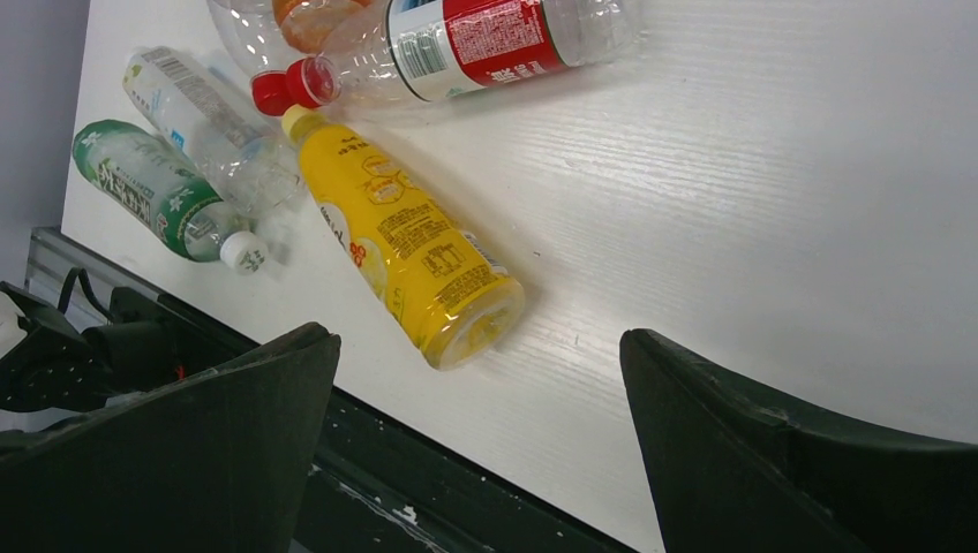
lateral move to align with the yellow-labelled bottle at (453, 298)	0.5 inches to the left.
the yellow-labelled bottle at (453, 298) distance along gripper axis	2.8 inches.
